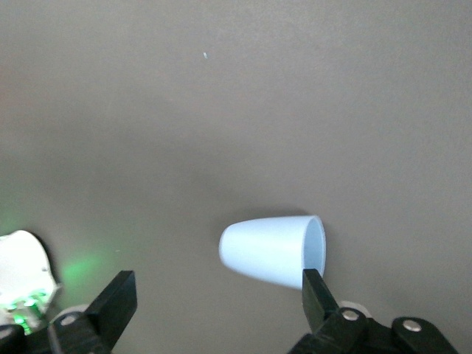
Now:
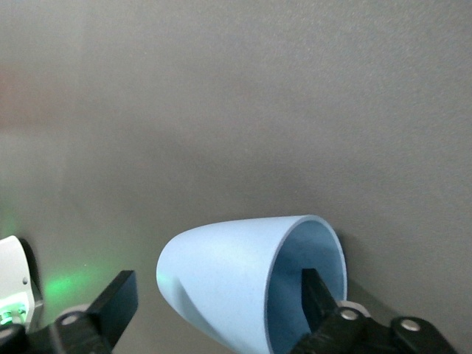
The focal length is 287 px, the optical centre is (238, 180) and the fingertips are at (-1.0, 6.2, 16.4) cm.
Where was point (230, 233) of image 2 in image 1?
[262, 229]
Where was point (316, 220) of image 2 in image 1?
[314, 220]
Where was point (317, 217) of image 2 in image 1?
[316, 217]
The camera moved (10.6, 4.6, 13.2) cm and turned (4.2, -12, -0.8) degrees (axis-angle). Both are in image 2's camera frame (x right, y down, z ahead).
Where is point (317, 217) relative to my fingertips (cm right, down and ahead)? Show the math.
Match in image 1: (316, 217)
Lens distortion: small
Without the rotation = (316, 217) rotated by (-4.2, 12, 0.8) degrees = (386, 244)
Disparity in x = 386 − 317 = 69 px
Pixels from centre = 386 − 238 = 148 px
Depth = (focal length × move right − pixels from centre × move ahead) / disparity = (287 × 10.6 − 148 × 13.2) / 69 = (3042.2 − 1953.6) / 69 = 1088.6 / 69 = 15.8 cm
Right of the camera = (x − centre x) × depth / focal length = (317 − 238) × 15.8 / 287 = 4.3 cm
Down from the camera = (y − centre y) × depth / focal length = (217 − 180) × 15.8 / 287 = 2.0 cm
From the fingertips = (right, down, depth) − fingertips = (4.3, 2.0, 15.8) − (-1.0, 6.2, 16.4) = (5.3, -4.2, -0.6) cm
If I closed now, would that point be between the fingertips? no
